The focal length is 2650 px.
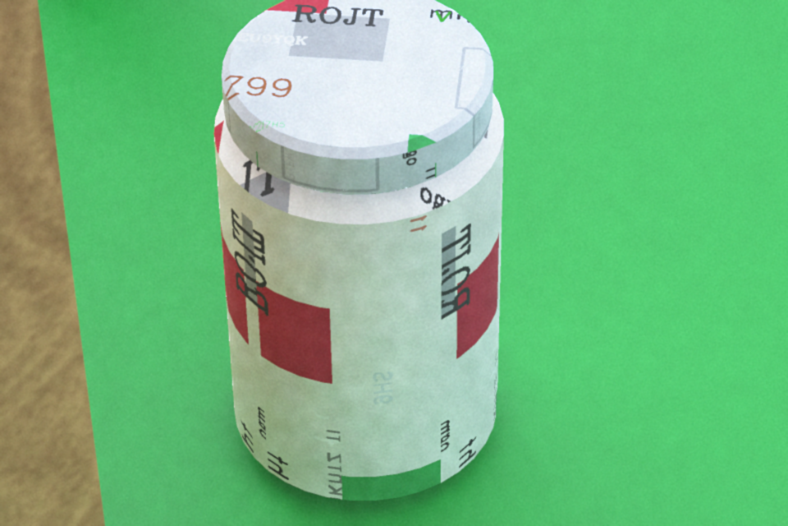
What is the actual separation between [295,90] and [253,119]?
0.045 feet

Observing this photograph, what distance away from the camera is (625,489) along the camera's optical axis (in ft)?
2.32

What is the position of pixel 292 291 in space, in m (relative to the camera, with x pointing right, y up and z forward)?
(-0.025, -0.007, 0.651)

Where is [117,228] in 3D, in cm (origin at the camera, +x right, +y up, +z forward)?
(-8.2, 1.0, 78.4)

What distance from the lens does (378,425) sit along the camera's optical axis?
0.68 m

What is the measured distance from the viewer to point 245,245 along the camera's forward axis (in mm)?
653

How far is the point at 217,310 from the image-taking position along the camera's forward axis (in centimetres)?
75.9

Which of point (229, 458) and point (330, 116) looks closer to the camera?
point (330, 116)

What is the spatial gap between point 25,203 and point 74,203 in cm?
32.3

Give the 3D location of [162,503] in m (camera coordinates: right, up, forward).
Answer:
(-0.061, -0.064, 0.706)

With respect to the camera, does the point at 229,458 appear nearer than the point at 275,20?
No

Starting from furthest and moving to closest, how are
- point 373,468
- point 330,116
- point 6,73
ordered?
1. point 373,468
2. point 330,116
3. point 6,73

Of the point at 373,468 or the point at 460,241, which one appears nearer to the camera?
the point at 460,241

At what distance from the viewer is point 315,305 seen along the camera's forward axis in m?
0.65

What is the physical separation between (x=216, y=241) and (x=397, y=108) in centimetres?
16.2

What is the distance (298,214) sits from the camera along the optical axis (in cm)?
63.2

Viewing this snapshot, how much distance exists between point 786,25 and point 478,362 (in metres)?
0.22

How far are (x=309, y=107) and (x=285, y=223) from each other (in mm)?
29

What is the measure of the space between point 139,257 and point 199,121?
6.3 cm

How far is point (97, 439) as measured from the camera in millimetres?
723

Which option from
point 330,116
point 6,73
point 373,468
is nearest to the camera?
point 6,73

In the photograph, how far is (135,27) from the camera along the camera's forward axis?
33.59 inches

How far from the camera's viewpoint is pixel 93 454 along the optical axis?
20.55 inches
